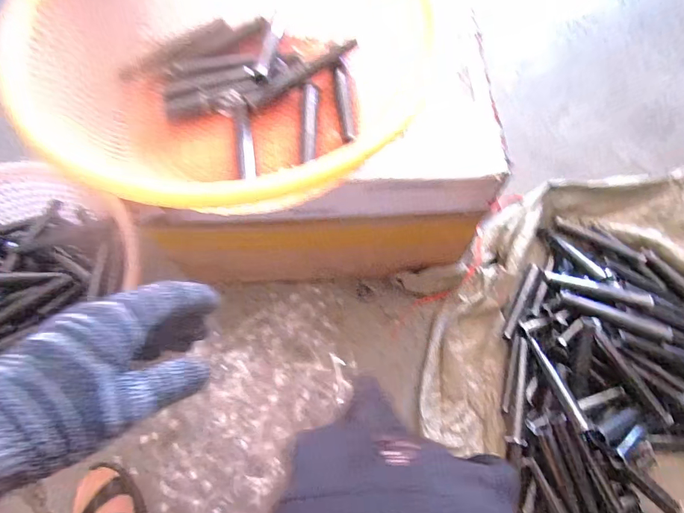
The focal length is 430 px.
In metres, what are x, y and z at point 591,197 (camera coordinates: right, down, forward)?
(0.449, -0.107, 0.767)

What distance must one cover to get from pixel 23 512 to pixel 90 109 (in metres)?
0.556

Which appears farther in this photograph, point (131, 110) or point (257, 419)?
point (257, 419)

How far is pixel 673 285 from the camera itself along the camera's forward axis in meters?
0.711

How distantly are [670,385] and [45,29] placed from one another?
0.885m

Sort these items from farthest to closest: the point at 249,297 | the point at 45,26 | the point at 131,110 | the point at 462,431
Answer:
1. the point at 249,297
2. the point at 462,431
3. the point at 131,110
4. the point at 45,26

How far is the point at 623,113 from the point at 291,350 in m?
0.826

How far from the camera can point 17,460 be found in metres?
0.184

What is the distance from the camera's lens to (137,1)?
0.502 m

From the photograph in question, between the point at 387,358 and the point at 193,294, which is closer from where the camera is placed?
the point at 193,294

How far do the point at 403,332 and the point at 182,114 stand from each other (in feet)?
1.493

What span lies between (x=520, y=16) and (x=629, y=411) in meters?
0.878

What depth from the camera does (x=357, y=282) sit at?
72.2cm

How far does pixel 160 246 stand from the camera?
63.4cm

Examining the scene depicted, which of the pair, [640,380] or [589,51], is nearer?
[640,380]

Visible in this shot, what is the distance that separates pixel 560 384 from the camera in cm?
60.2

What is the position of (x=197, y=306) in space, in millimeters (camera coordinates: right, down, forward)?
(-92, 32, 271)

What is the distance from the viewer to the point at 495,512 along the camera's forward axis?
0.678ft

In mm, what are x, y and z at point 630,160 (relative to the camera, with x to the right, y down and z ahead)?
(555, -185, 821)

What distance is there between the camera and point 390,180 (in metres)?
0.486

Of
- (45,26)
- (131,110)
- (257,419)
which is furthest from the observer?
(257,419)

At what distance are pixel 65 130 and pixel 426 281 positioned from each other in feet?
1.675

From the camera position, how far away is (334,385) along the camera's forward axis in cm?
61.0
